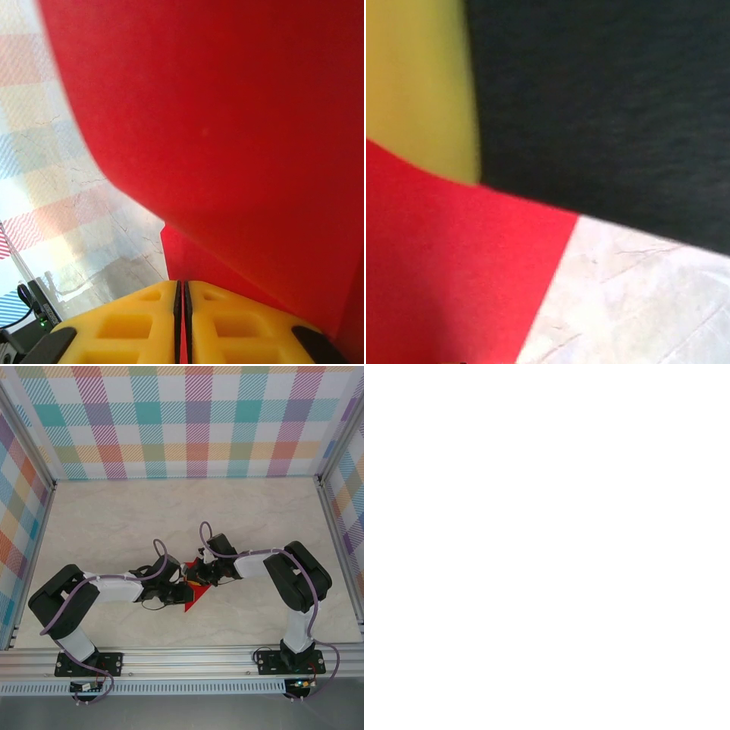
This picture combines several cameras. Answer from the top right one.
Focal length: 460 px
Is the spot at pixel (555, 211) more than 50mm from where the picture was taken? yes
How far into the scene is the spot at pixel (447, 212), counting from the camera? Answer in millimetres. It's roughly 89mm from the lens.
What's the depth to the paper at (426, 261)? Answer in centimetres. Looks like 8.7cm.
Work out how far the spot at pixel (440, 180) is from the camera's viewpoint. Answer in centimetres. I'd estimate 8.7cm.
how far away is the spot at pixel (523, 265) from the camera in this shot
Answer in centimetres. Around 10.8cm.
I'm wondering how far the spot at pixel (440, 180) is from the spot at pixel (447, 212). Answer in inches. Looks like 0.3in.
